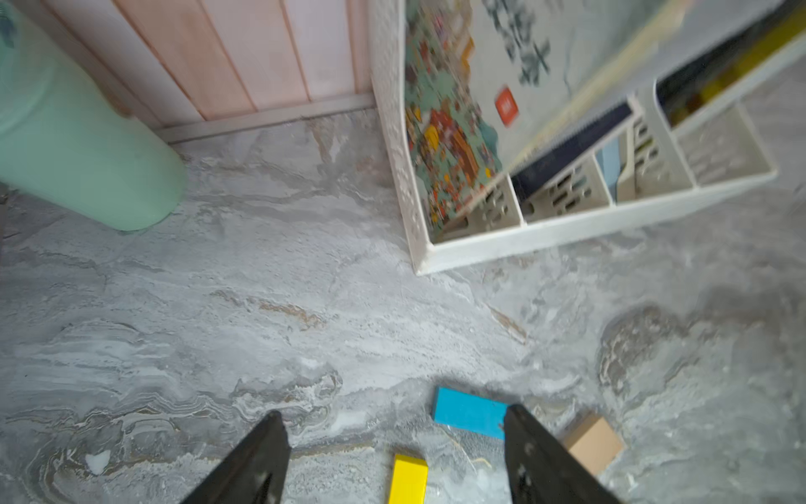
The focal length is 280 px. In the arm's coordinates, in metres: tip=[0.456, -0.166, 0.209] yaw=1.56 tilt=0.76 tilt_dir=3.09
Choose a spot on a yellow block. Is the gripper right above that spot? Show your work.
Yellow block: pixel (409, 477)
Spot straight below the gripper: (389, 370)
Offset right in the image ≈ 0.019 m
Offset up in the image ≈ -0.084 m
Image right, in the arm's axes = (cos(yaw), sin(yaw)) = (cos(1.56), sin(1.56)) = (0.011, 1.000)
Image up, in the arm's axes = (-sin(yaw), cos(yaw)) = (-1.000, 0.011)
Move = offset right × image right + offset up × image up = 0.019 × (0.011, 1.000) + (-0.084) × (-1.000, 0.011) = (0.084, 0.018) m
Target = tip + move = (0.456, -0.166) + (0.084, 0.018) = (0.540, -0.148) m
Length of the move = √(0.084² + 0.018²) = 0.086 m
Lined up (within 0.02 m)? 0.086 ≥ 0.02, so no
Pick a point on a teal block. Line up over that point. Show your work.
Teal block: pixel (468, 412)
Spot straight below the gripper: (389, 370)
Offset right in the image ≈ 0.074 m
Offset up in the image ≈ -0.034 m
Image right, in the arm's axes = (cos(yaw), sin(yaw)) = (cos(1.56), sin(1.56)) = (0.011, 1.000)
Image up, in the arm's axes = (-sin(yaw), cos(yaw)) = (-1.000, 0.011)
Move = offset right × image right + offset up × image up = 0.074 × (0.011, 1.000) + (-0.034) × (-1.000, 0.011) = (0.035, 0.074) m
Target = tip + move = (0.456, -0.166) + (0.035, 0.074) = (0.491, -0.092) m
Length of the move = √(0.035² + 0.074²) = 0.082 m
Lined up before moving (within 0.02 m)? 0.082 ≥ 0.02, so no
